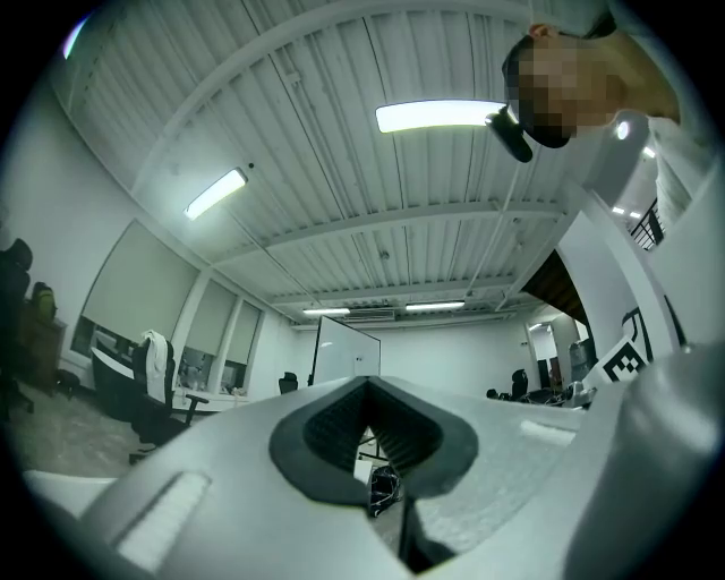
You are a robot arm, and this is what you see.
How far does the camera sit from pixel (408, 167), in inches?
54.1 in.

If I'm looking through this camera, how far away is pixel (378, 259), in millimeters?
2617 mm.

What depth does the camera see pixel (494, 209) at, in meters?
1.486 m.

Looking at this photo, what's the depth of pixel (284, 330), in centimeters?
433.3 cm.

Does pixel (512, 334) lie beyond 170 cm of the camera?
Yes.

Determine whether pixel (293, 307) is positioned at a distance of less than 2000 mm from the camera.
No.

